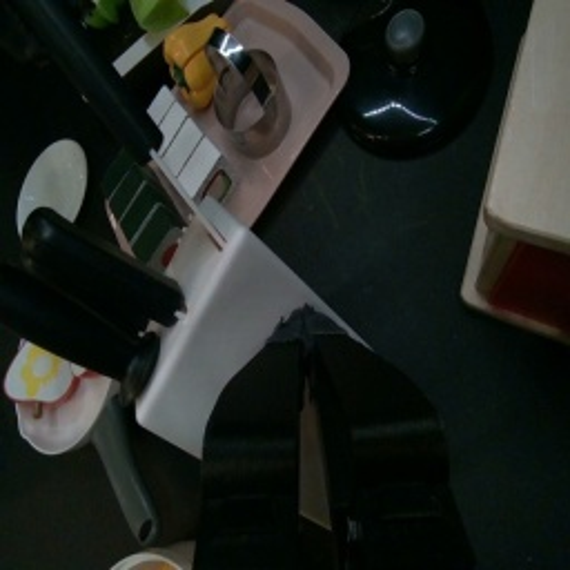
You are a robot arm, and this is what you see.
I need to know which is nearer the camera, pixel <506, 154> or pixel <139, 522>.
I'd say pixel <506, 154>.
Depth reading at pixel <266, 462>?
7.1 cm or so.
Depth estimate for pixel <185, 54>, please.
Close to 27.6 cm.
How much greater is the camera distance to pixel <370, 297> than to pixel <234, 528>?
It's 16.8 cm deeper.
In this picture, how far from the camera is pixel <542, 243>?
About 12.3 cm.
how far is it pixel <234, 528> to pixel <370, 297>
~18.3 cm
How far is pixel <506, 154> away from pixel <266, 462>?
Somewhere around 11.9 cm.
